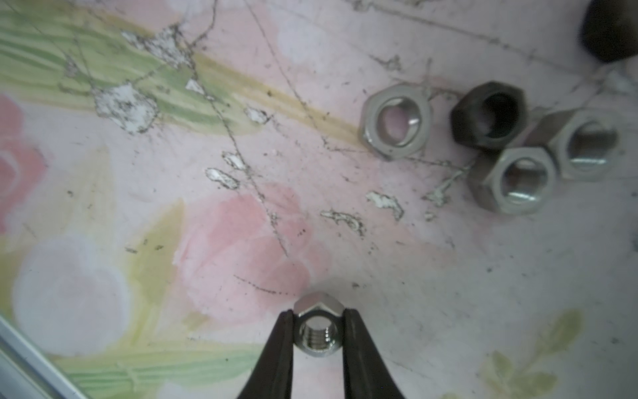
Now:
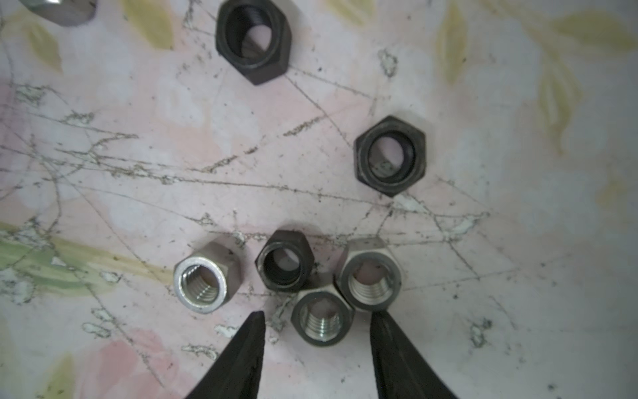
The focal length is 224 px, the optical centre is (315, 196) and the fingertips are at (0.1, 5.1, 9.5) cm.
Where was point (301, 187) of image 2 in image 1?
[514, 44]
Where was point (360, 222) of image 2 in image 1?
[564, 97]
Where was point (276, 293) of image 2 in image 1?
[449, 163]
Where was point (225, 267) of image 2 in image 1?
[427, 108]
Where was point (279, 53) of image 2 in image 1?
out of view
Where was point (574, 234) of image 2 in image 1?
out of view
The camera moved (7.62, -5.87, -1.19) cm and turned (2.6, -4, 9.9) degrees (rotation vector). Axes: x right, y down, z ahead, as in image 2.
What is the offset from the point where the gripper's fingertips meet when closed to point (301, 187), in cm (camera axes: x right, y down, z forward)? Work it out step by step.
Same point in image 1: (514, 44)
Lens distortion: small
Without the rotation = (514, 44) rotated by (-2.6, 4, -9.9) degrees = (506, 16)
Shift in x = 506 - 301 = 205 px
Pixels from centre = 506 - 315 = 191 px
Depth = (focal length × move right - pixels from centre × move ahead) / shift = (224 × 7.62 - 191 × (-1.19)) / 205 = (1706.88 - (-227.29)) / 205 = 1934.17 / 205 = 9.4 cm
Right of the camera = (x - centre x) × depth / focal length = (301 - 315) × 9.4 / 224 = -0.6 cm
Down from the camera = (y - centre y) × depth / focal length = (187 - 196) × 9.4 / 224 = -0.4 cm
From the fingertips = (right, down, depth) - fingertips = (-0.6, -0.4, 9.4) - (0.1, 5.1, 9.5) = (-0.7, -5.5, -0.1) cm
If I closed now, would that point be between the fingertips? no
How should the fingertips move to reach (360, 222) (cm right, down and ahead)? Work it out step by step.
Same point in image 1: (564, 97)
Lens distortion: small
Without the rotation = (564, 97) rotated by (-2.6, 4, -9.9) degrees = (573, 57)
Shift in x = 573 - 360 = 213 px
Pixels from centre = 573 - 315 = 258 px
Depth = (focal length × move right - pixels from centre × move ahead) / shift = (224 × 7.62 - 258 × (-1.19)) / 213 = (1706.88 - (-307.02)) / 213 = 2013.9 / 213 = 9.5 cm
Right of the camera = (x - centre x) × depth / focal length = (360 - 315) × 9.5 / 224 = 1.9 cm
Down from the camera = (y - centre y) × depth / focal length = (222 - 196) × 9.5 / 224 = 1.1 cm
From the fingertips = (right, down, depth) - fingertips = (1.9, 1.1, 9.5) - (0.1, 5.1, 9.5) = (1.8, -4.0, 0.0) cm
If I closed now, would that point be between the fingertips? no
